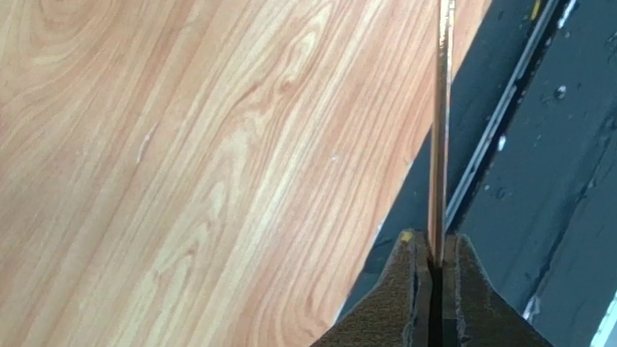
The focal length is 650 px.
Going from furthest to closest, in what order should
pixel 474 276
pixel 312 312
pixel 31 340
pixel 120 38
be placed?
pixel 312 312, pixel 31 340, pixel 120 38, pixel 474 276

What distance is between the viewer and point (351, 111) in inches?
12.37

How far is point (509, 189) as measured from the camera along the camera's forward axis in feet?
1.11

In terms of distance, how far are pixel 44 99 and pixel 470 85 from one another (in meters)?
0.19

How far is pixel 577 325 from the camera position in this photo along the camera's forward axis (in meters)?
0.36

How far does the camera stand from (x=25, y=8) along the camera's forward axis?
280mm

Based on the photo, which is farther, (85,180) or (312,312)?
(312,312)

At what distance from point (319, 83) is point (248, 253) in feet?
0.29

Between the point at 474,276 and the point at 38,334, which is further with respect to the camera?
the point at 38,334

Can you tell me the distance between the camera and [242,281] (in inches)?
12.72

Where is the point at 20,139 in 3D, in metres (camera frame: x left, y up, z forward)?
(0.114, 0.014, 0.291)

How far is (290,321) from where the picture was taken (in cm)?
33.3

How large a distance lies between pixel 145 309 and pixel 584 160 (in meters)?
0.24

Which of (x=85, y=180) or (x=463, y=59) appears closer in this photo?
(x=85, y=180)

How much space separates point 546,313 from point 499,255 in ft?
0.16

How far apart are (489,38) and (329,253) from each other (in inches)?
5.39

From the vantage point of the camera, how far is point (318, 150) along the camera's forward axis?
31.6cm

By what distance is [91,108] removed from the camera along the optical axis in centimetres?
29.3

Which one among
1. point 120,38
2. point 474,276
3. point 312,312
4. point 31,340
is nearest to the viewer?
point 474,276

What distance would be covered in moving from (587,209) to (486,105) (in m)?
0.09

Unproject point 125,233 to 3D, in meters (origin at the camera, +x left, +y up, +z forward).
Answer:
(0.079, -0.027, 0.308)

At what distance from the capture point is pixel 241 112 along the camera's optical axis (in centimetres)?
30.5

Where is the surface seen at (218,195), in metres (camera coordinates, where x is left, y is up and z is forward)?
(0.039, -0.010, 0.312)
